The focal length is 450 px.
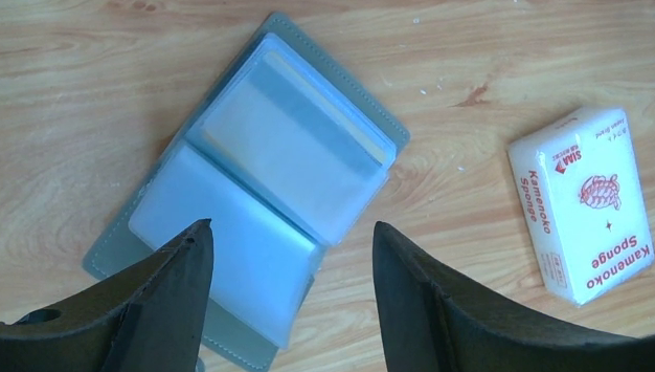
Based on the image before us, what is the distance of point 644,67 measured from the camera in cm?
32.2

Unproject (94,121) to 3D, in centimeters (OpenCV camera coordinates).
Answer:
(-11.2, -3.1, 20.9)

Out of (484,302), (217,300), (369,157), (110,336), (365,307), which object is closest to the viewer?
(110,336)

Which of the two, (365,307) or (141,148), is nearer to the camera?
(141,148)

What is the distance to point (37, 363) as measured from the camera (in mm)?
46

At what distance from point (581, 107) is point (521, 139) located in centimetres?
5.5

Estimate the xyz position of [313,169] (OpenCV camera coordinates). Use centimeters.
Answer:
(-0.8, -0.9, 23.4)

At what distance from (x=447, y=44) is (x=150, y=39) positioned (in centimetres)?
16.6

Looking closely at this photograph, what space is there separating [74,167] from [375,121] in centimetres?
15.6

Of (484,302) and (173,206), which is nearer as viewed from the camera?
(484,302)

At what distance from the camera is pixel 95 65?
0.674ft

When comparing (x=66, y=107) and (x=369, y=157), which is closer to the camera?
(x=66, y=107)

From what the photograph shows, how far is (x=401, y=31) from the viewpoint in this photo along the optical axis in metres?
0.256

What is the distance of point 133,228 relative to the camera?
192 millimetres

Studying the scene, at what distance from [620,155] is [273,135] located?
21.6cm

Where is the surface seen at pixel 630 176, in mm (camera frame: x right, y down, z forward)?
(188, -6, 294)

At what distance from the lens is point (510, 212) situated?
303mm

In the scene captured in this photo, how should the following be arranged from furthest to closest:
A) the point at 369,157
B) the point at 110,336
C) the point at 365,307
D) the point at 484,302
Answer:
the point at 365,307, the point at 369,157, the point at 484,302, the point at 110,336

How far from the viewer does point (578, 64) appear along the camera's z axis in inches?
11.89

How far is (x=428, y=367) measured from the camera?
88 millimetres

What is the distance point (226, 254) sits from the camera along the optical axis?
0.695 feet

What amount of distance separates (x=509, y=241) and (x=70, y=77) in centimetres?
27.5

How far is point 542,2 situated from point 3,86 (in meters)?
0.302
